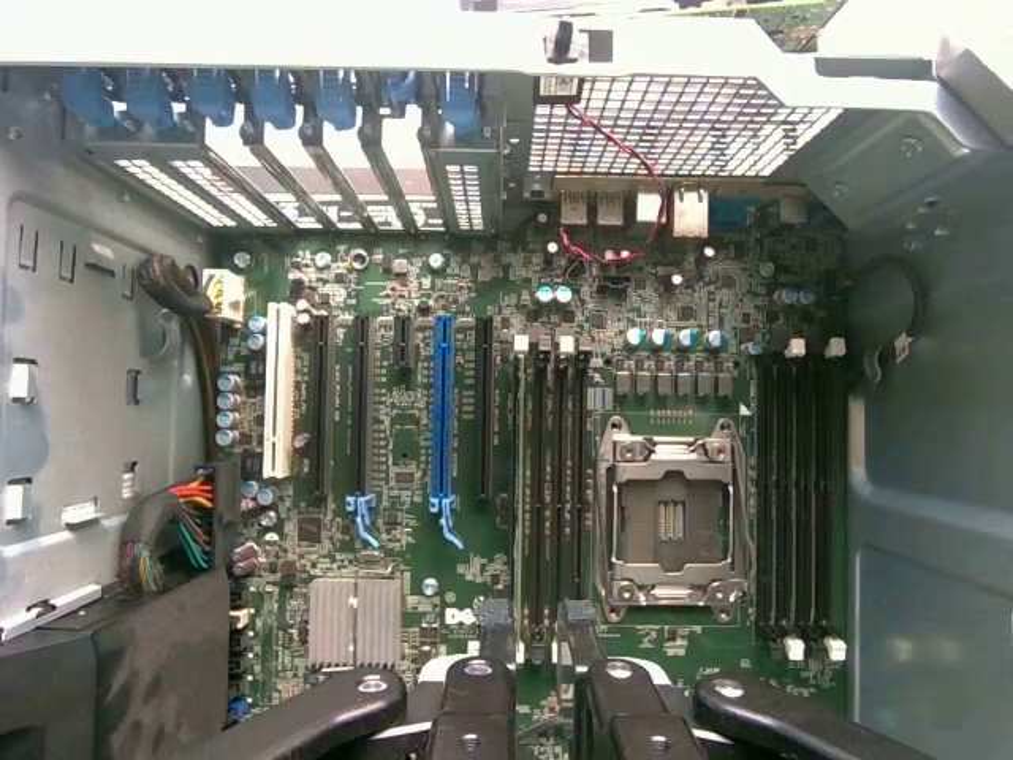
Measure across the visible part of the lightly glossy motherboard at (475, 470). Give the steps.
True size ≈ 30.4 cm
Edge pixels: (246, 479), (838, 458)
Apparent size = √((838 - 246)² + (479 - 458)²) = 592 px
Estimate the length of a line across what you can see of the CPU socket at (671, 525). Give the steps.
True size ≈ 8.4 cm
Edge pixels: (671, 604), (673, 437)
Apparent size = √((673 - 671)² + (604 - 437)²) = 167 px
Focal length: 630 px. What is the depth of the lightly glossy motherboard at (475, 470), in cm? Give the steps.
Depth = focal length · true size / apparent size = 630 · 30.4 / 592 = 32.4 cm
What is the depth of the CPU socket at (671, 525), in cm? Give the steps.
Depth = focal length · true size / apparent size = 630 · 8.4 / 167 = 31.7 cm
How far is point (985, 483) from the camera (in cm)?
23.4
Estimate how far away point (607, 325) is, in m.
0.32
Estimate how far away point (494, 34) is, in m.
0.17
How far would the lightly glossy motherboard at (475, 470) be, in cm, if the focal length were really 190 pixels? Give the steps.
Depth = focal length · true size / apparent size = 190 · 30.4 / 592 = 9.8 cm
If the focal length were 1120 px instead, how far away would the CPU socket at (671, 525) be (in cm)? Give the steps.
Depth = focal length · true size / apparent size = 1120 · 8.4 / 167 = 56.3 cm
